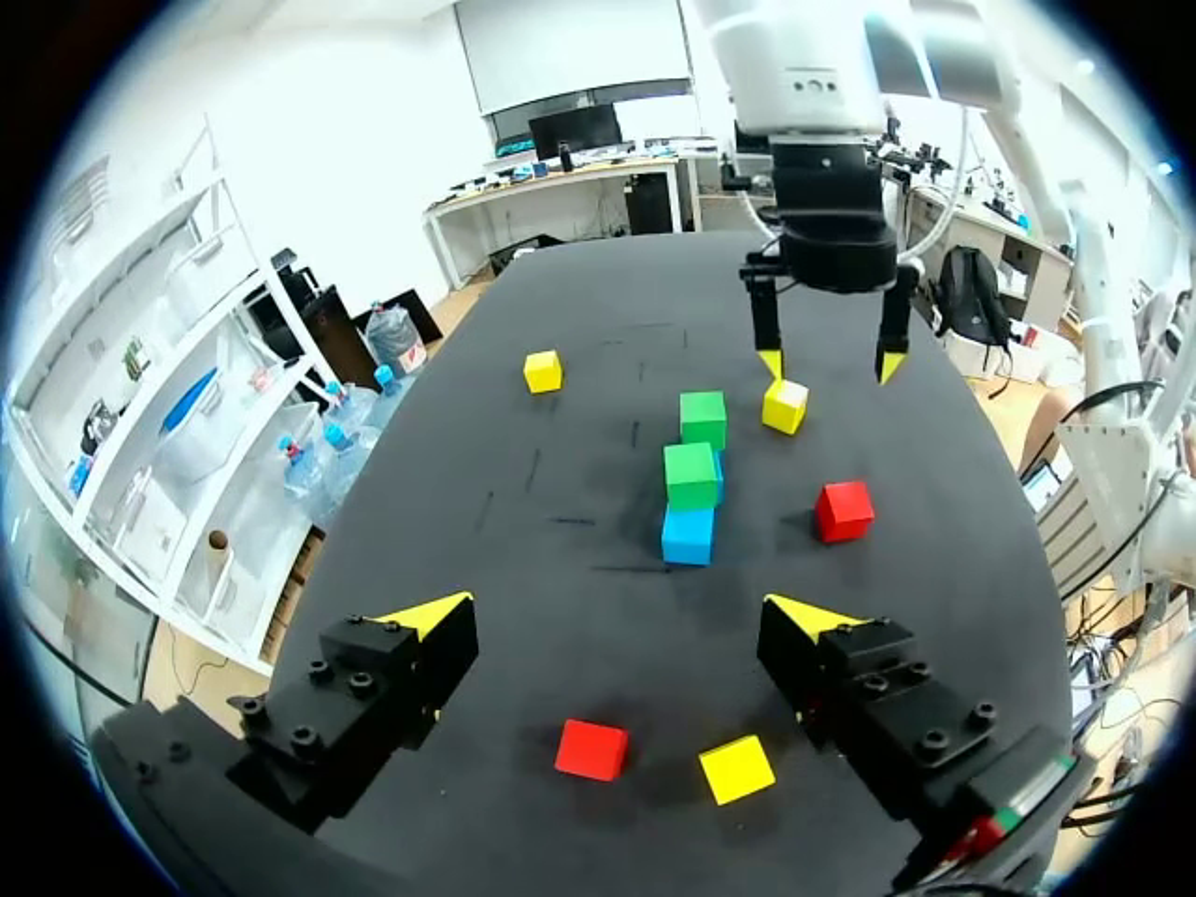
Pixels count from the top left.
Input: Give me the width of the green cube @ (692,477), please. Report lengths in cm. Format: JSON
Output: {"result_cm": 3}
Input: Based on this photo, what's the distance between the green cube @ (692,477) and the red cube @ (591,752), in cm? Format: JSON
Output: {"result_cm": 16}
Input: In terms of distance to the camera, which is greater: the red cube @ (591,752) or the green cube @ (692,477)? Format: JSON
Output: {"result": "green cube"}
